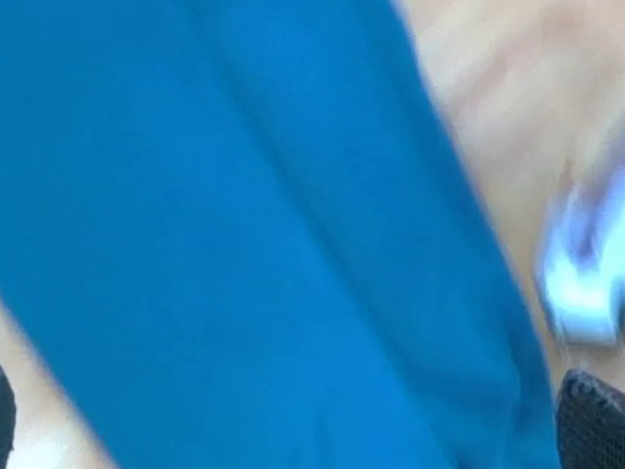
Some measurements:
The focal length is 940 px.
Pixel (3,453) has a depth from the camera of 143mm.
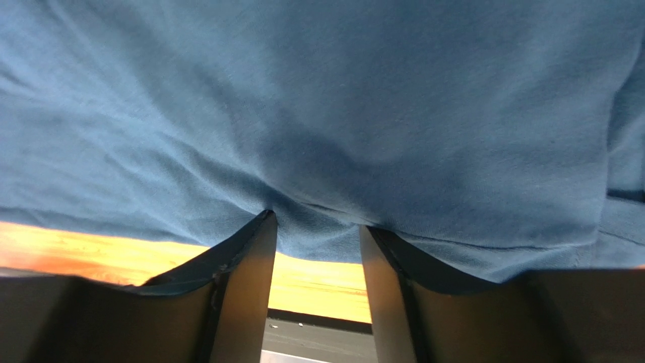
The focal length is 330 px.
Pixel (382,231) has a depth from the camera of 115mm.
